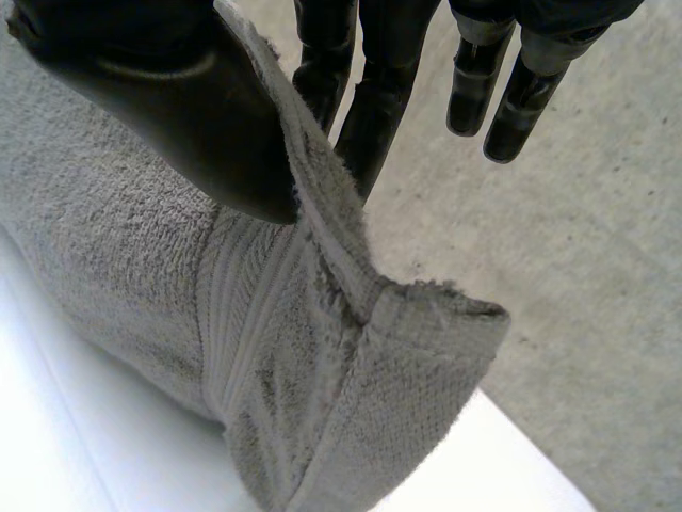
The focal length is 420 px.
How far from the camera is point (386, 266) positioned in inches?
29.81

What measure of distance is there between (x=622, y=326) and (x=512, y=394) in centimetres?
18.4

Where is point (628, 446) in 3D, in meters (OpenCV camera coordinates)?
(0.393, 0.262, 0.562)

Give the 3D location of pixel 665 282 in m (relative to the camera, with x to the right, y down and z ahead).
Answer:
(0.423, 0.038, 0.536)

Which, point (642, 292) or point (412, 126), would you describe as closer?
point (642, 292)

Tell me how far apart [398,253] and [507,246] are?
0.18 m

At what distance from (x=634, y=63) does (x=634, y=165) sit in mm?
135

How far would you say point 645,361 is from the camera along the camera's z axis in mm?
549

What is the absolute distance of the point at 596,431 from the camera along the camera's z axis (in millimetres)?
582

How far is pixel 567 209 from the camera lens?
596 mm

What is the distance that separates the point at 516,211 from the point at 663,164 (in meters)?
0.19

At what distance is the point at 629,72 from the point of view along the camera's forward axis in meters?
0.55

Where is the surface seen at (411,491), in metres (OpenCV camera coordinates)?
(0.079, 0.253, 0.443)

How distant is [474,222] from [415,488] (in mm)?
397

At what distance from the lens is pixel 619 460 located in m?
0.57

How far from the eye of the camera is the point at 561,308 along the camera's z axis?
1.978 feet

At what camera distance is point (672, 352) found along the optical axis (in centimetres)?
53.4

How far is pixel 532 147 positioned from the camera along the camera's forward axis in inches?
24.36

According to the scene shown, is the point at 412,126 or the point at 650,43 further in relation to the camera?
the point at 412,126

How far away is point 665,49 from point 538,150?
0.18 metres
